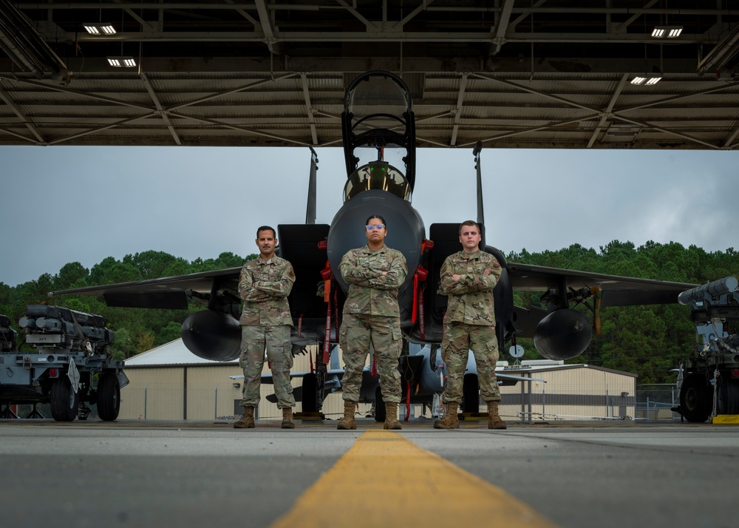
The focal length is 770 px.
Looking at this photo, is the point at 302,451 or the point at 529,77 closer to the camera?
the point at 302,451

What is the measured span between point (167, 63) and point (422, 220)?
748cm

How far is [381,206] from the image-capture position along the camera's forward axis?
7.88 metres

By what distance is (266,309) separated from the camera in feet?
25.4

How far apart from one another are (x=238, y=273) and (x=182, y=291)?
3.71 m

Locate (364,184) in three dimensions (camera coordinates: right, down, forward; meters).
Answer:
(-0.06, -0.93, 8.97)

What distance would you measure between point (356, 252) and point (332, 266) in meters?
0.82

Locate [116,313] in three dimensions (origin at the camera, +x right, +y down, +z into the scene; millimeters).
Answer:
(-24926, 4840, 75438)

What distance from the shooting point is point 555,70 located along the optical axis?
1395cm

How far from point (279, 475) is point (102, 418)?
38.4ft

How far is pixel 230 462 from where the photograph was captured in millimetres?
2703

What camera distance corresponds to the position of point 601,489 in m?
1.91

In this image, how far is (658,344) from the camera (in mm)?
63812

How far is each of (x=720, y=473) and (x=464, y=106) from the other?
45.1 feet

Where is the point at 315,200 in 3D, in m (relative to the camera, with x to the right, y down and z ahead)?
(-0.97, -1.13, 13.64)

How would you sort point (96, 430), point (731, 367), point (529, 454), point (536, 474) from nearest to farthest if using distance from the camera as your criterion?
1. point (536, 474)
2. point (529, 454)
3. point (96, 430)
4. point (731, 367)

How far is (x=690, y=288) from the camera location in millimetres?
14461

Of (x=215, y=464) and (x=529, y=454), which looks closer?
(x=215, y=464)

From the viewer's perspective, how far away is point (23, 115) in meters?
15.6

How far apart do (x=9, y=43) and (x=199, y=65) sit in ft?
10.9

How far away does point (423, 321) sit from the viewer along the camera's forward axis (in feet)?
29.2

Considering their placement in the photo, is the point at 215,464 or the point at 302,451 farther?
the point at 302,451

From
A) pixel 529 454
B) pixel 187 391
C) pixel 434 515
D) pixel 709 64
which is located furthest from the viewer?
pixel 187 391
